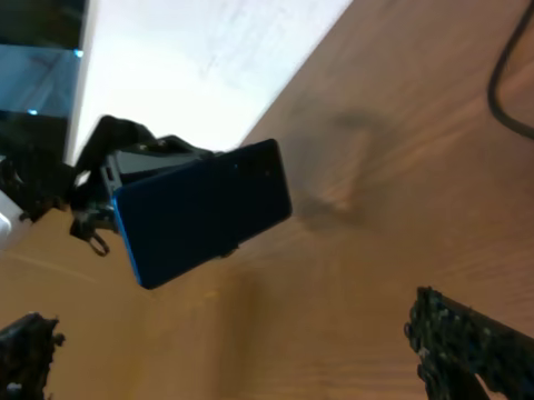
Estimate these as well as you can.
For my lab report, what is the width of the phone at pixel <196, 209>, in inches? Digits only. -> 3.0
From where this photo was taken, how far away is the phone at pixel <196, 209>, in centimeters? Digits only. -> 26.8
